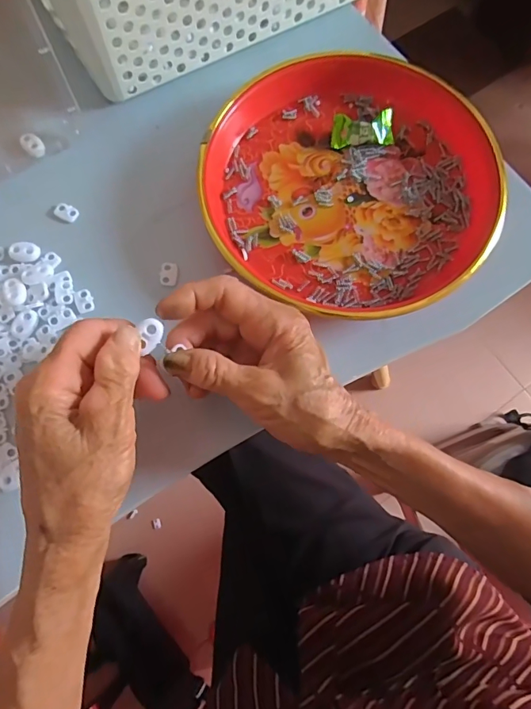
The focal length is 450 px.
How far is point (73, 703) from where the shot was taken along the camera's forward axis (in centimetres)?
23.0

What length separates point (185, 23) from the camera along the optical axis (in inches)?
13.49

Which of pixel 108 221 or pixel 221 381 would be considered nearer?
pixel 221 381

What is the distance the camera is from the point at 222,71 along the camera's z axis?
390mm

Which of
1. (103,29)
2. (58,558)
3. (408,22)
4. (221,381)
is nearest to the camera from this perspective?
(58,558)

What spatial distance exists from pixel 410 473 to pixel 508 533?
0.071 meters

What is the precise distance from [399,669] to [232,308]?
1.134 feet

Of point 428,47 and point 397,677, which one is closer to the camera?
point 397,677

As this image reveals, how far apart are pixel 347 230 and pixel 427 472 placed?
0.184m

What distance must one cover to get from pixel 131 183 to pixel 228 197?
80 millimetres

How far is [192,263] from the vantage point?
0.343 meters

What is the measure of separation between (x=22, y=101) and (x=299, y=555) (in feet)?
1.527

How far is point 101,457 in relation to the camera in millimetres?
210

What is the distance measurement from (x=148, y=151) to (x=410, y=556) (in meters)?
0.424

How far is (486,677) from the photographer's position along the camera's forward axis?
1.195 feet

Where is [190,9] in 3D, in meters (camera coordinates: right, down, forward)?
(-0.055, -0.254, 0.333)

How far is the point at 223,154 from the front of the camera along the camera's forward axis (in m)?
0.358

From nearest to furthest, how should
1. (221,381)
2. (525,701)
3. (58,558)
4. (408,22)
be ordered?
(58,558) < (221,381) < (525,701) < (408,22)

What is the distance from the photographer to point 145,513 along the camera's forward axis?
3.180ft

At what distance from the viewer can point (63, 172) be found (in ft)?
1.181

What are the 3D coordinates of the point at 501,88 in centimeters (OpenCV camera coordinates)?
(71.1, -80.1, 136.2)

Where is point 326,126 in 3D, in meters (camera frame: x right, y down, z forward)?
(0.050, -0.186, 0.368)

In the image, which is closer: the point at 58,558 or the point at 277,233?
the point at 58,558
